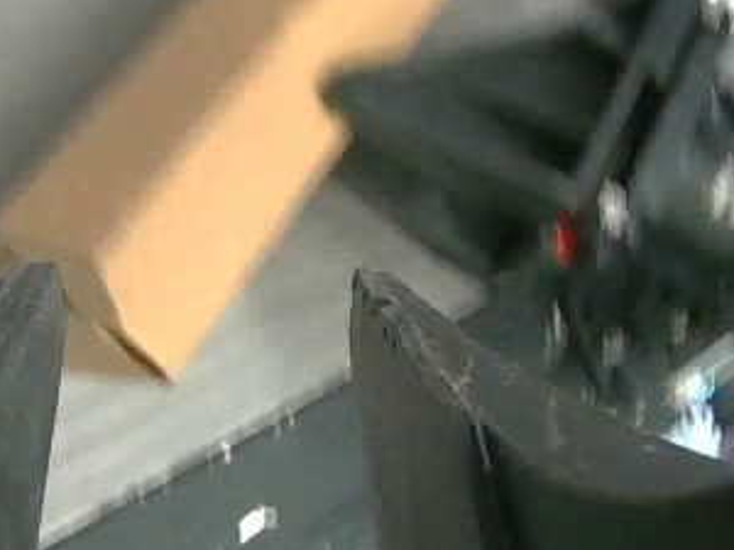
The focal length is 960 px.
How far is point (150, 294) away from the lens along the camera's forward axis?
0.248m

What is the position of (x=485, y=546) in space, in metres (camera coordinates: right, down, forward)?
(0.009, 0.021, 0.079)

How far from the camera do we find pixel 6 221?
255 millimetres

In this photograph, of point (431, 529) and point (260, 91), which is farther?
point (260, 91)

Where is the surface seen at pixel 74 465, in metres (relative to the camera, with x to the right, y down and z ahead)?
(-0.102, 0.067, 0.332)

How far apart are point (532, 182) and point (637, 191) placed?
0.032 meters

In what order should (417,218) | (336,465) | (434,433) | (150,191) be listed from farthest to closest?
(336,465) > (417,218) > (150,191) > (434,433)

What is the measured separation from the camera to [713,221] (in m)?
0.309

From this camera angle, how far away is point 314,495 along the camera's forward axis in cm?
38.5

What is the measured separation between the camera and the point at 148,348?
250 mm

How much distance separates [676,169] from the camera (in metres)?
0.300

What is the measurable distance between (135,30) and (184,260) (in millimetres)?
138

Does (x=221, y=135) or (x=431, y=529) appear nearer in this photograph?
(x=431, y=529)

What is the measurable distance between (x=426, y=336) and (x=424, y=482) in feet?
0.068

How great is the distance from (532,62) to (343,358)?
6.01 inches

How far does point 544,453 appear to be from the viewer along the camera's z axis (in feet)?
0.269

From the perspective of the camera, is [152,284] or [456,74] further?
[456,74]

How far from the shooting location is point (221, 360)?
14.43 inches

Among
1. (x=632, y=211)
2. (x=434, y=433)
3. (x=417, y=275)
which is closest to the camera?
(x=434, y=433)

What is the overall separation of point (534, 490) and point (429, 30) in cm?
38.5

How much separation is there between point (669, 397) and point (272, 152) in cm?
29.4

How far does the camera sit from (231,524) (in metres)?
0.364

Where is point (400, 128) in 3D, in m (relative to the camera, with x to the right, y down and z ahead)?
(0.009, -0.043, 0.284)
